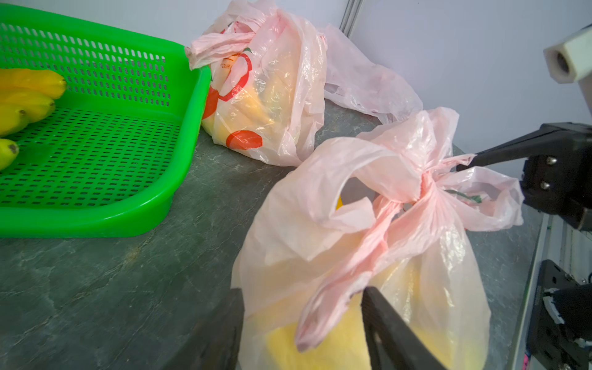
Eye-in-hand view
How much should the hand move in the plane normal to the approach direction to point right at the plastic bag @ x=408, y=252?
6.3 cm to the right, then 0.0 cm up.
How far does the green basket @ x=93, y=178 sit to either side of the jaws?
24.6 cm to the left.
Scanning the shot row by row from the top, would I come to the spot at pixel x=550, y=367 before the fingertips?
No.
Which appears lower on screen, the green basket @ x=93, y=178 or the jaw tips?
The jaw tips.
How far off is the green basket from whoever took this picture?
~24.8 cm.
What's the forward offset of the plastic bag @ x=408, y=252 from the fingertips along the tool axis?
~2.8 cm.
